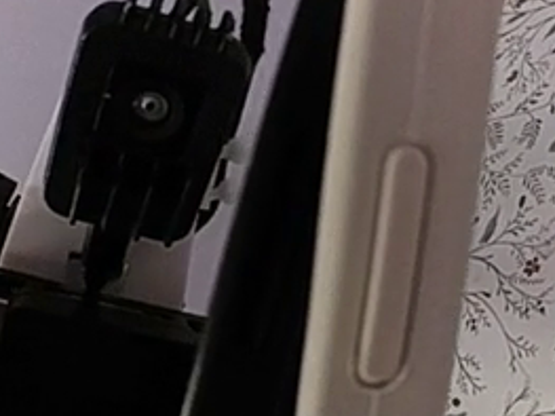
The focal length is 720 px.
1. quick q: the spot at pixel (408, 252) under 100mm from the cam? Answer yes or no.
Yes
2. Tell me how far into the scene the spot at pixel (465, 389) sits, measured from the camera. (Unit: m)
That's 0.452m.
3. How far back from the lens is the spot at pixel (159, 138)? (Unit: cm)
15.1cm, roughly.
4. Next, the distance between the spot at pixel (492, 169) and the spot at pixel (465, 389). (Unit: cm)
Around 18.9cm, point to point.
